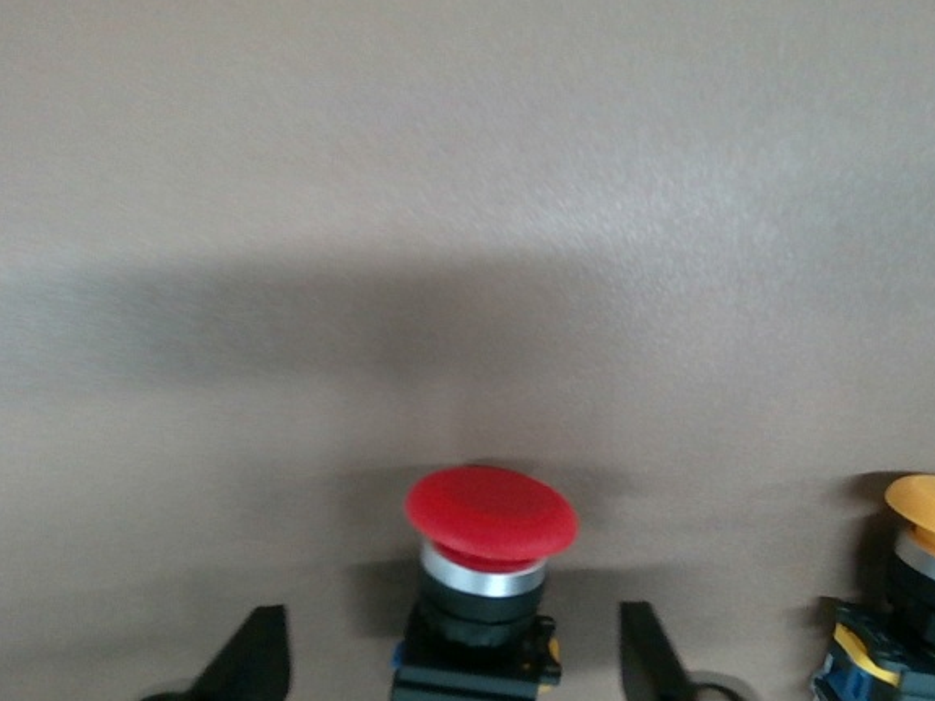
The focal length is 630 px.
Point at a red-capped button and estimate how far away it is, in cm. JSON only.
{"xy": [488, 518], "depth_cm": 13.6}
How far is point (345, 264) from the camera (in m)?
0.148
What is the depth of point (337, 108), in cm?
14.2
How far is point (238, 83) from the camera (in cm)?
14.1
